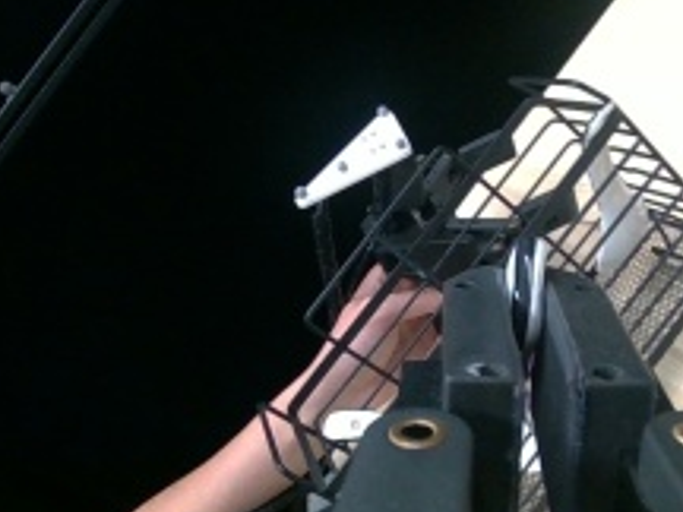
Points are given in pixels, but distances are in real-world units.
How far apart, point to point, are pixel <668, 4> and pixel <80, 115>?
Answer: Approximately 84 centimetres.
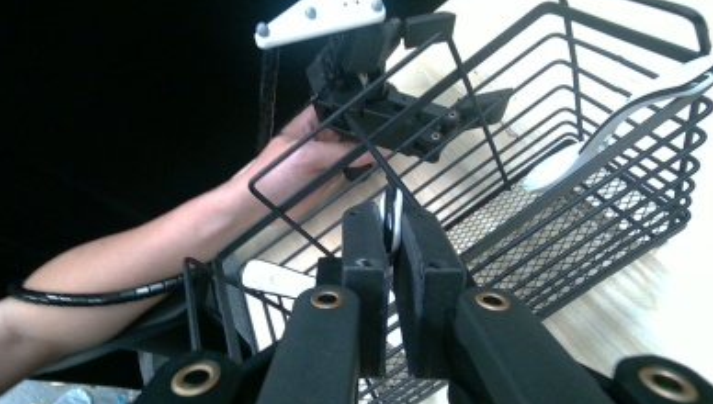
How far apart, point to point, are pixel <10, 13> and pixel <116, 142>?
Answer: Approximately 35 centimetres.
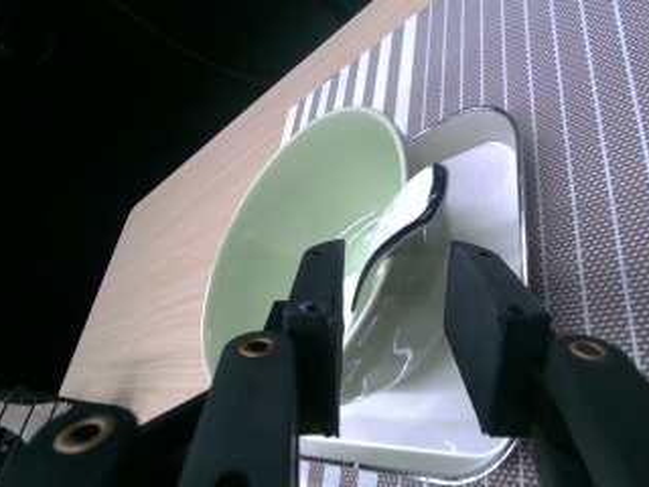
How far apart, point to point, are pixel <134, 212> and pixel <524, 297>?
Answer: Approximately 80 centimetres.
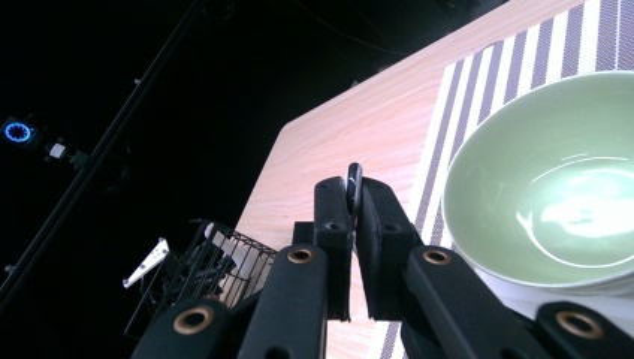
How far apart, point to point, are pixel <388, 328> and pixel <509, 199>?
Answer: Approximately 15 centimetres.
